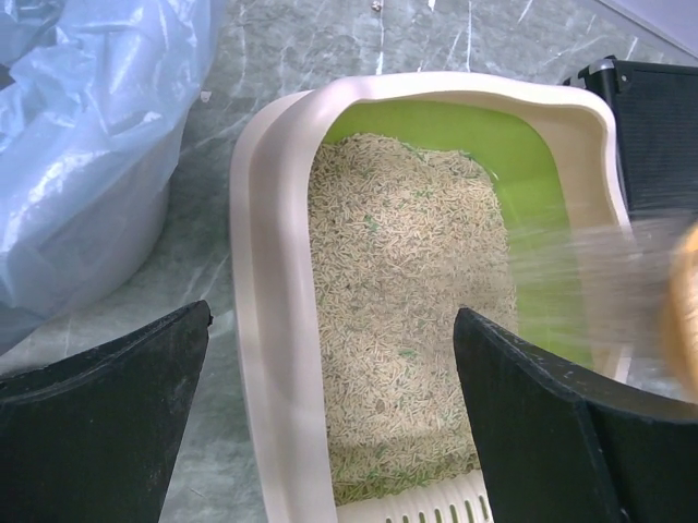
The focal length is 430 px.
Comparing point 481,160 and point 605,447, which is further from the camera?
point 481,160

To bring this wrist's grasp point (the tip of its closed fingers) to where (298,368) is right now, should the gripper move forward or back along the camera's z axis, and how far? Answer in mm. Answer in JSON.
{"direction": "forward", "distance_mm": 66}

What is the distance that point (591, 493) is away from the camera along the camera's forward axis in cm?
6.7

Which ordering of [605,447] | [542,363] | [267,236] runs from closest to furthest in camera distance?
1. [605,447]
2. [542,363]
3. [267,236]

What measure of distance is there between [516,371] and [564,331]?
0.34 meters

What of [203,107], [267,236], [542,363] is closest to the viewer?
[542,363]

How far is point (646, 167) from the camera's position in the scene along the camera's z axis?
1.375 ft

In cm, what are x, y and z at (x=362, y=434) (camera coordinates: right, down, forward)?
(1.3, 14.2, 35.6)

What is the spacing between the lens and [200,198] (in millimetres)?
340

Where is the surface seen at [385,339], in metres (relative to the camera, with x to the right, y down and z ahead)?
(0.032, 0.064, 0.363)

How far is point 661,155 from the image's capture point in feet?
1.41

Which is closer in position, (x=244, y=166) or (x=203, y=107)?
(x=244, y=166)

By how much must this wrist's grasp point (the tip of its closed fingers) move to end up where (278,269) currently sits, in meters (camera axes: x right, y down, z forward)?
(-0.030, -0.015, 0.073)

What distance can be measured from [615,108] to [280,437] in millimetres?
427

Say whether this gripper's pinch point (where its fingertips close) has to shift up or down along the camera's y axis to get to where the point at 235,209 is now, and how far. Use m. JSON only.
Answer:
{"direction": "up", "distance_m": 0.051}

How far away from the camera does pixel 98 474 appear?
0.278 ft

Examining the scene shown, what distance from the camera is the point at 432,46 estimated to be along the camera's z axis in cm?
42.5

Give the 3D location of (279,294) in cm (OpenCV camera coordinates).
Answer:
(-3.5, 1.6, 22.3)

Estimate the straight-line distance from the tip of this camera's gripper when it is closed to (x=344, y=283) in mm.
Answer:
211

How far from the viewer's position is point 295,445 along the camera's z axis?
231mm

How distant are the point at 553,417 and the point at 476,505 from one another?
0.27m

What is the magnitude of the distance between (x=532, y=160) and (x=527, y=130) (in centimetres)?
4.4

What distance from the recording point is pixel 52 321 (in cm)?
30.0

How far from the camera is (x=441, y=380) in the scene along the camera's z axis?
0.38 m

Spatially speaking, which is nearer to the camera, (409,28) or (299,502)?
(299,502)

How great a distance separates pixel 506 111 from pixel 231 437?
317 mm

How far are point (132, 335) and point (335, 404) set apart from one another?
25.9 cm
